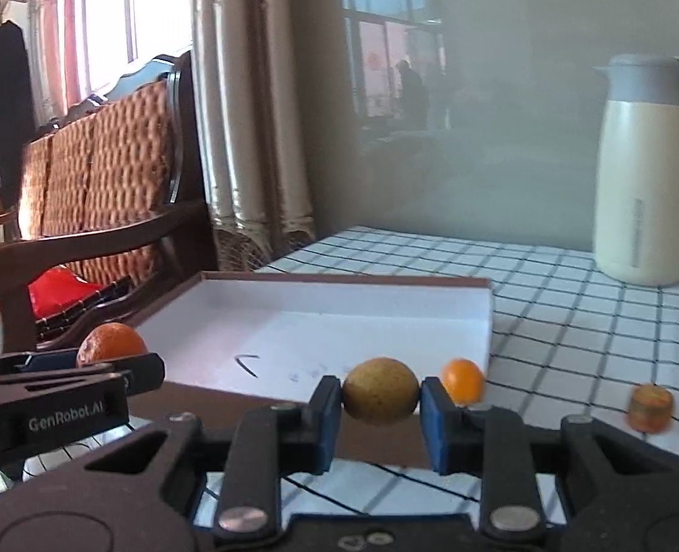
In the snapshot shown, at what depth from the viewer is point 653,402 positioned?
0.246 meters

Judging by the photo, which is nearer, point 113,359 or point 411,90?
point 113,359

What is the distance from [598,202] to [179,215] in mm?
720

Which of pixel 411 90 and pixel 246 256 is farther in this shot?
pixel 246 256

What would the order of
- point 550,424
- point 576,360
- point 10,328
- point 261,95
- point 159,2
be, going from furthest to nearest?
point 159,2
point 261,95
point 10,328
point 576,360
point 550,424

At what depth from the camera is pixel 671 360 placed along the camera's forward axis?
1.039 feet

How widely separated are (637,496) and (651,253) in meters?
0.488

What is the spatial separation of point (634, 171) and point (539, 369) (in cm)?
26.0

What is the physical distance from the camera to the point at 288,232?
83.8cm

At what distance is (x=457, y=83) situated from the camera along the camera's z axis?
0.640 m

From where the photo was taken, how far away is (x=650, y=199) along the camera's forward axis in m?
0.416

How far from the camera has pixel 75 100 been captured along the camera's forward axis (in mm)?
1673

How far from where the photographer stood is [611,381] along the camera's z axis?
0.313 m

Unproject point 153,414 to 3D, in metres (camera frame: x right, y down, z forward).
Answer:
(-0.148, 0.107, 0.332)

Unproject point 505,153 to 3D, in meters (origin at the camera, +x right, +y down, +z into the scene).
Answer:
(0.239, -0.180, 0.629)

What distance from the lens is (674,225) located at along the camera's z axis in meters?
0.414

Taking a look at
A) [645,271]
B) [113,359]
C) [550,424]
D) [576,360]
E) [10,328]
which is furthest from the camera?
[10,328]

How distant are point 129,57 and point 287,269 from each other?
1.215 meters

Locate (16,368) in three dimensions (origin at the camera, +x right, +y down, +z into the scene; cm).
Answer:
(-16.3, 4.5, 18.7)

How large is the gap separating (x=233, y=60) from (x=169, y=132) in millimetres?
250

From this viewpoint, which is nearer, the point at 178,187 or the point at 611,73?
the point at 611,73

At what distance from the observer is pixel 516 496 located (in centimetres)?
6.0

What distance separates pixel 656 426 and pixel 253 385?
310 mm
